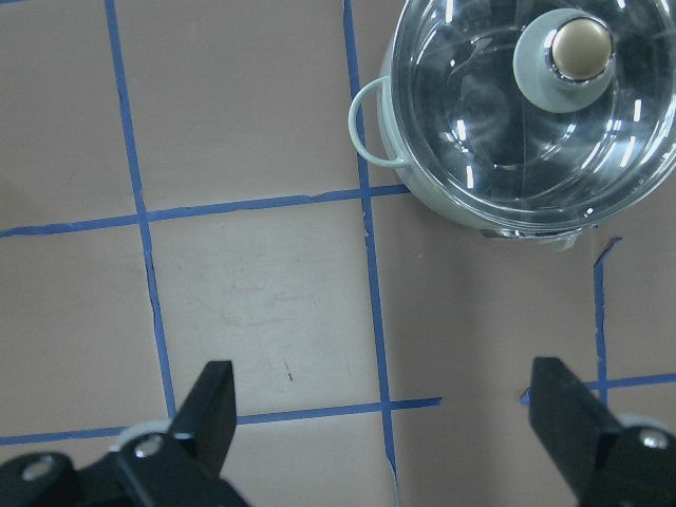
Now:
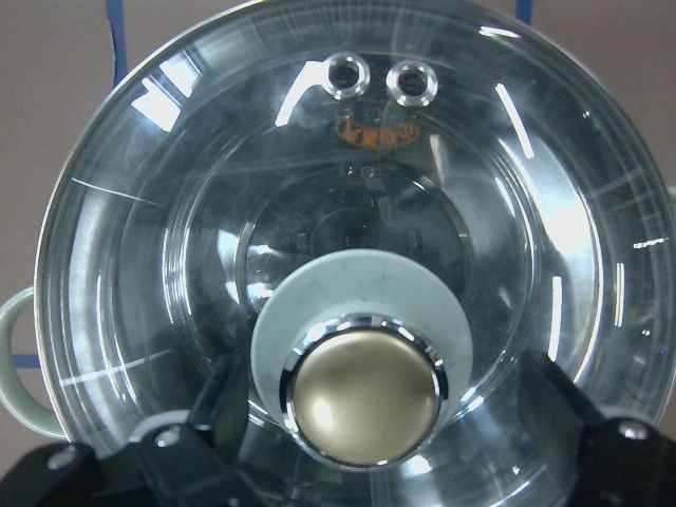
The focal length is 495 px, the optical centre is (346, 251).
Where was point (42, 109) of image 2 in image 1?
[300, 35]
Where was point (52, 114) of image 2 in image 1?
[306, 37]
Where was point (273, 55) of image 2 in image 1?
out of view
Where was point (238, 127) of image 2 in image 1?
out of view
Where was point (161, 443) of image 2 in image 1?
on the gripper
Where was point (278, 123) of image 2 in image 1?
out of view
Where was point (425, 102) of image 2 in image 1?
out of view
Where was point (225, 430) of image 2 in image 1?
on the gripper
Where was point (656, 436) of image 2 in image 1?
on the gripper
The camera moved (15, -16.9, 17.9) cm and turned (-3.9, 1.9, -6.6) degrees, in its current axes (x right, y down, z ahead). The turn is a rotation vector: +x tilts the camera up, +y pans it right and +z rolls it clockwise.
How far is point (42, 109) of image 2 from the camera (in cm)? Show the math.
Match in image 1: (300, 35)
Lens distortion: small
Corrected for the turn = (300, 35) rotated by (3.9, -1.9, 6.6) degrees = (310, -12)
Parallax in x = 310 - 42 = 268 px
Pixels from centre = 310 - 346 = -36 px
Depth = (focal length * move right - pixels from centre * move ahead) / parallax = (495 * 15 - (-36) * 17.9) / 268 = (7425 - (-644.4)) / 268 = 8069.4 / 268 = 30.1 cm
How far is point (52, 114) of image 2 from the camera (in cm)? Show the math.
Match in image 1: (306, 37)
Lens distortion: small
Corrected for the turn = (306, 37) rotated by (3.9, -1.9, 6.6) degrees = (316, -9)
Parallax in x = 316 - 52 = 264 px
Pixels from centre = 316 - 346 = -30 px
Depth = (focal length * move right - pixels from centre * move ahead) / parallax = (495 * 15 - (-30) * 17.9) / 264 = (7425 - (-537)) / 264 = 7962 / 264 = 30.2 cm
